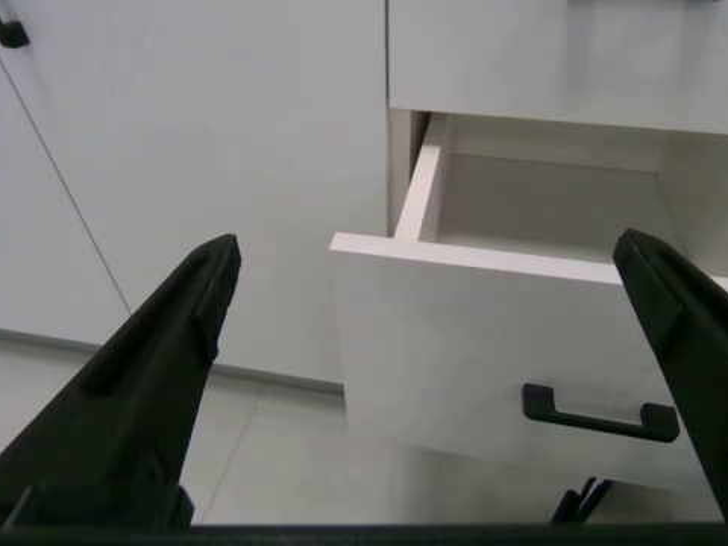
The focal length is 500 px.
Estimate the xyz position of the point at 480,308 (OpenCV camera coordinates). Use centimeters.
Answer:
(7.2, 2.2, 30.3)

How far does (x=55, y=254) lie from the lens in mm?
654

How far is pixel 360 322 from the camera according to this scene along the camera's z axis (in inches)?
13.22

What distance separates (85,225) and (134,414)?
61.3 cm

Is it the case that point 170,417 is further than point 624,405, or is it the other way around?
point 624,405

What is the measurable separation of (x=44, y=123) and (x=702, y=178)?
68.8 cm

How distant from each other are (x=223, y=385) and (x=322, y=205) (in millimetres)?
420

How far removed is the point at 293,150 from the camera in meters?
0.479

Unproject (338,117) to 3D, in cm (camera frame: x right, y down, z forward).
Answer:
(-2.2, -13.8, 44.7)

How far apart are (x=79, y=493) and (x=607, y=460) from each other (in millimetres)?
404

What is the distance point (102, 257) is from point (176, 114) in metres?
0.250

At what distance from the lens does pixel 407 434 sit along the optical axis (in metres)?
0.419

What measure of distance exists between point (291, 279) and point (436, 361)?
283 mm

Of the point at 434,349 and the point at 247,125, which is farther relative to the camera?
the point at 247,125

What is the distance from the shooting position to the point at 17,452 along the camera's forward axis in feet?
0.236

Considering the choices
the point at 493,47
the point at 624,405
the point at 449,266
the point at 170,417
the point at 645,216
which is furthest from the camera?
the point at 645,216

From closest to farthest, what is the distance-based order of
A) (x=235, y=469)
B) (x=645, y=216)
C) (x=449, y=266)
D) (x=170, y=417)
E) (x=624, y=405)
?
(x=170, y=417)
(x=449, y=266)
(x=624, y=405)
(x=645, y=216)
(x=235, y=469)

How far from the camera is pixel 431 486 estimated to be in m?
0.676

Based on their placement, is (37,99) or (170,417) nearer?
(170,417)

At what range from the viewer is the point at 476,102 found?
1.350 ft

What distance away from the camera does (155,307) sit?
10.0cm

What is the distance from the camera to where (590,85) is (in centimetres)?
38.3

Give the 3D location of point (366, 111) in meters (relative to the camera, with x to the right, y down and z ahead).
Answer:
(0.002, -0.141, 0.438)
